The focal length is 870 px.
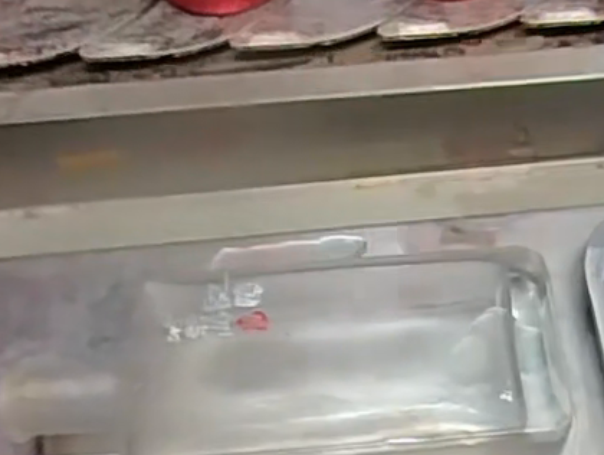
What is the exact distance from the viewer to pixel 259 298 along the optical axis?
0.37 metres

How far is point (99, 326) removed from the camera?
43.4 centimetres

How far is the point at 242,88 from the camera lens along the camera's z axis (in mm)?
455

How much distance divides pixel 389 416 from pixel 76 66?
0.886 feet

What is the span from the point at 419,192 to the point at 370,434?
0.625ft

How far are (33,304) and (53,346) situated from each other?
0.03 meters

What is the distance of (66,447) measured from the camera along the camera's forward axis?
40.7 cm

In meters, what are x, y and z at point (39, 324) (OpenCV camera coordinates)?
(-0.125, 0.048, 0.445)

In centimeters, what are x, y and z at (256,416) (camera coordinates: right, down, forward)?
(-1.7, 7.4, 34.1)

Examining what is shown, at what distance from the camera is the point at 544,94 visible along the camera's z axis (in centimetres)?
44.5

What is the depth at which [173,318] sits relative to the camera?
14.63 inches

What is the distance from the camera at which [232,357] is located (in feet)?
1.17

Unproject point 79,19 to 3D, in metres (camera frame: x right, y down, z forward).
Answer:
(-0.118, -0.112, 0.509)

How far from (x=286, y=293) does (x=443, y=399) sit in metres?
0.08

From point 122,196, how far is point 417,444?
26.5 cm

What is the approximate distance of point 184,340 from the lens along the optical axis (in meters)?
0.37

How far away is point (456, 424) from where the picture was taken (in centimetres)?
32.8
